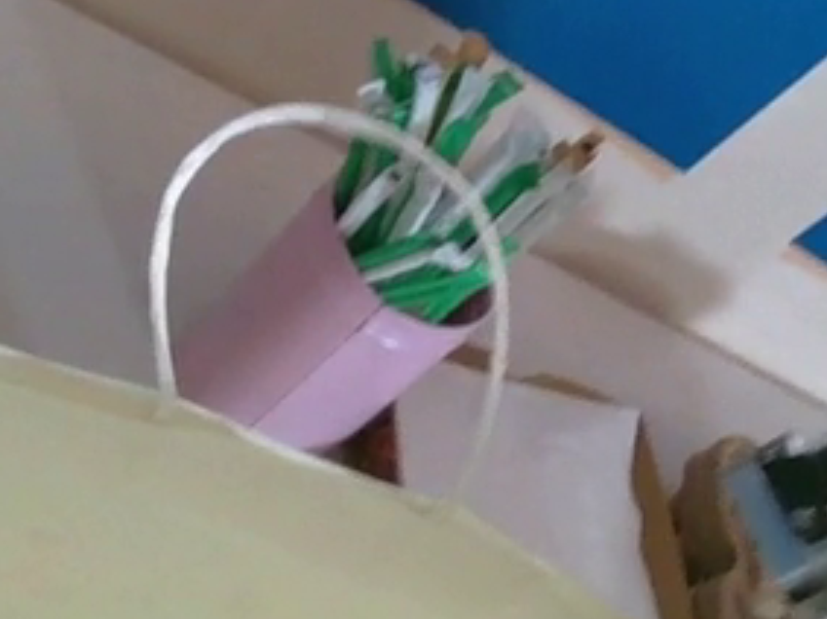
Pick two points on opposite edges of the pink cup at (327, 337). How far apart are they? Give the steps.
True size ≈ 9.9 cm
Opposite edges: (252, 264), (394, 402)
Apparent size = sqrt((394 - 252)^2 + (402 - 264)^2) = 198 px
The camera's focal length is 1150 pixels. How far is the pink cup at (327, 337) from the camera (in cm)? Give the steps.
Distance from the camera = focal length * true size / apparent size = 1150 * 9.9 / 198 = 57.5 cm
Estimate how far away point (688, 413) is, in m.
0.94
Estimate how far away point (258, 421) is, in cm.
58.3
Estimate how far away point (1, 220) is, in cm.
60.0
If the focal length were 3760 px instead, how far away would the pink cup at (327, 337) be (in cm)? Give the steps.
Distance from the camera = focal length * true size / apparent size = 3760 * 9.9 / 198 = 188.0 cm
